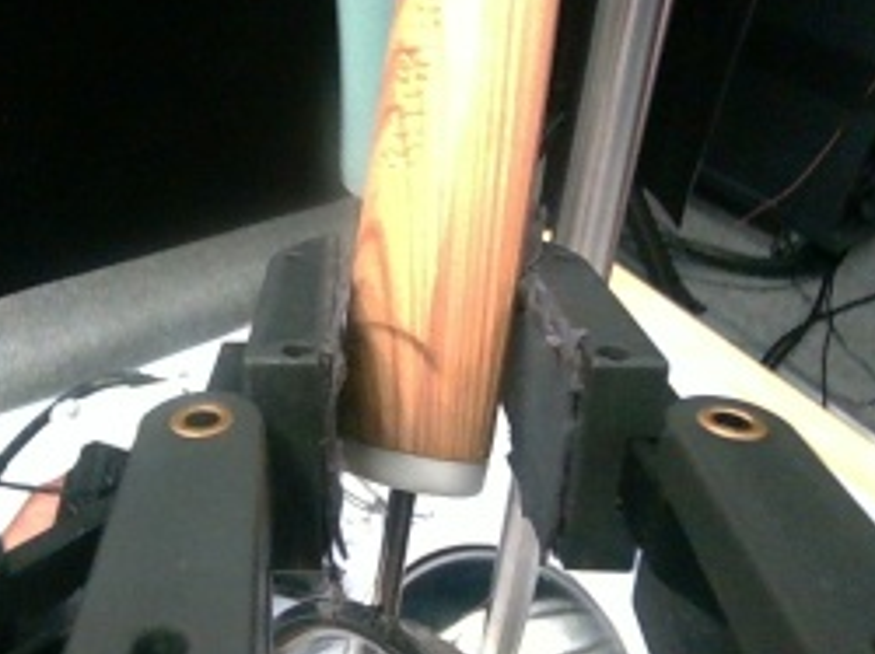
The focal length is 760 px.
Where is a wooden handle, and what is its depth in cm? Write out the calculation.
Pixel: (446, 204)
Edge pixels: (375, 152), (530, 177)
Size in pixels = √((530 - 375)² + (177 - 152)²) = 157 px
Physical size ≈ 2.0 cm
Distance = focal length × physical size / size in pixels = 760 × 2.0 / 157 = 9.7 cm
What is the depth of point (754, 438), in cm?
7.0
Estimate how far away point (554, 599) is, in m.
0.39
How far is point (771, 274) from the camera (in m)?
1.56
